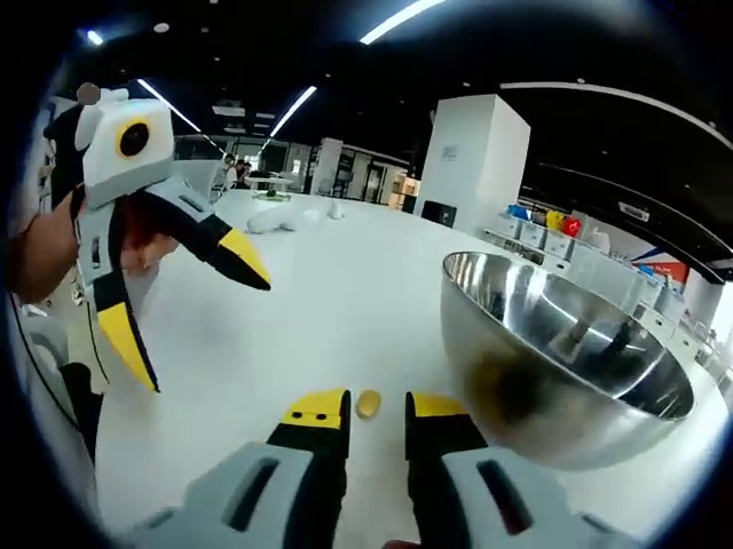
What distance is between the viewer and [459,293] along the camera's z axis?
92 mm

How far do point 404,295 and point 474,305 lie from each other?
0.735 ft

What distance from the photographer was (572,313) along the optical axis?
0.152 m

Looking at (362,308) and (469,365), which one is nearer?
(469,365)

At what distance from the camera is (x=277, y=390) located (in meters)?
0.126

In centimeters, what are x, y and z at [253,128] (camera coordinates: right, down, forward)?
(-327.2, -389.2, 493.5)

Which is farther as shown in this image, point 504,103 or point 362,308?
point 504,103

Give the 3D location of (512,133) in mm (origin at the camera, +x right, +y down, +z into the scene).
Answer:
(1766, -1858, 2397)

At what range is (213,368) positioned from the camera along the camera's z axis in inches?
4.78

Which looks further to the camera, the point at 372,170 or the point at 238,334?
the point at 372,170

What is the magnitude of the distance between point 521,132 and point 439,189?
1548 mm

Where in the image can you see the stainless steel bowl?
(561,365)

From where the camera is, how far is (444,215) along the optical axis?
2.653m

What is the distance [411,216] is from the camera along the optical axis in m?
1.389

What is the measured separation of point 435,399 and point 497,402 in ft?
0.102

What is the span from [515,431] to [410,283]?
29.4cm

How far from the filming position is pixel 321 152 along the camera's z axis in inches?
208.50

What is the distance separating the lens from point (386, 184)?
18.822ft
